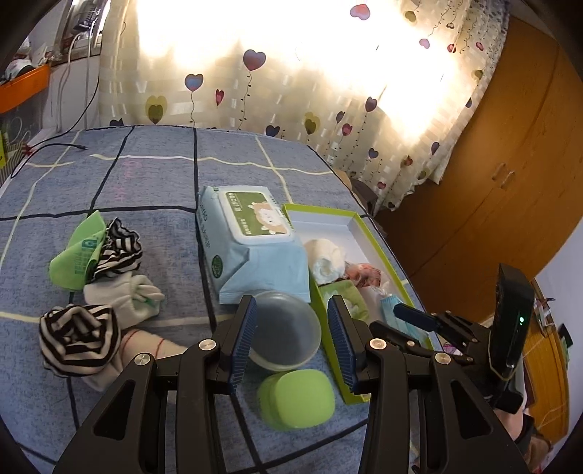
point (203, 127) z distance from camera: 49.8 centimetres
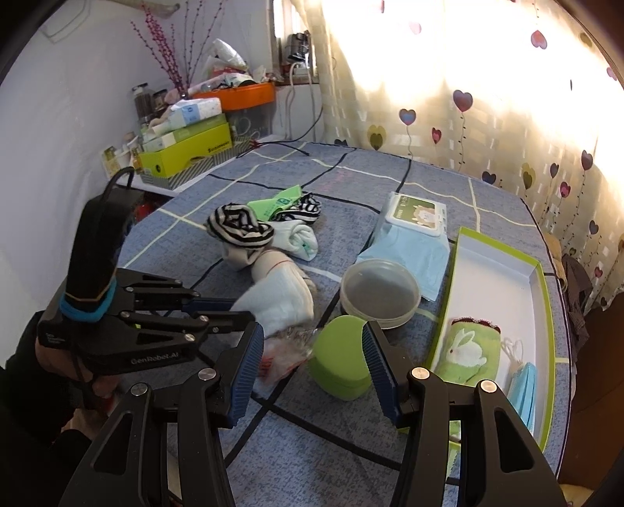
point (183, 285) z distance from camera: 28.2 centimetres
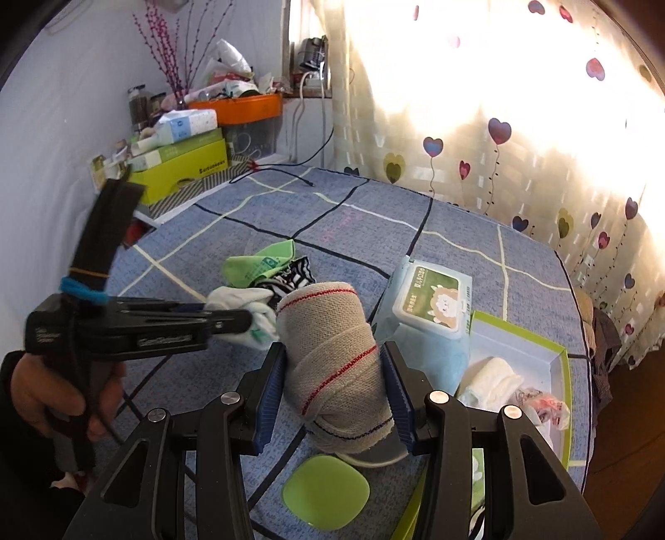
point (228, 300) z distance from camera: 20.9 centimetres
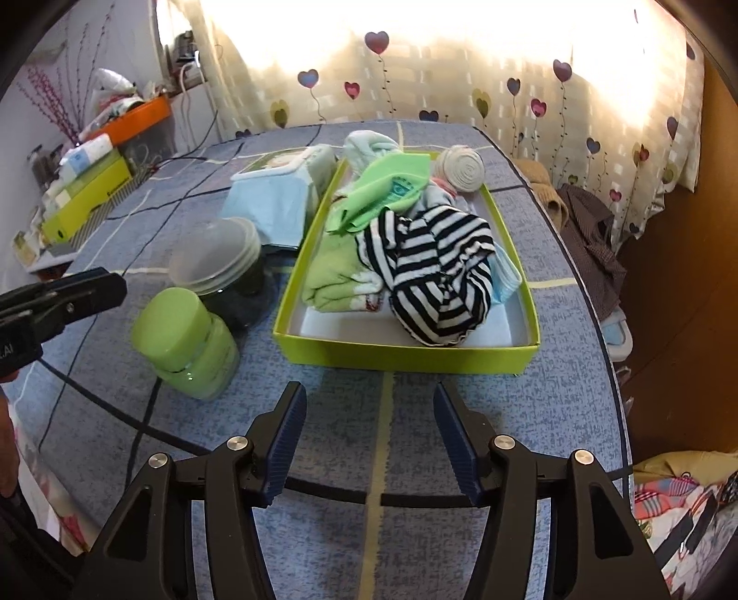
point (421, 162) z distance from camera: 20.3 centimetres
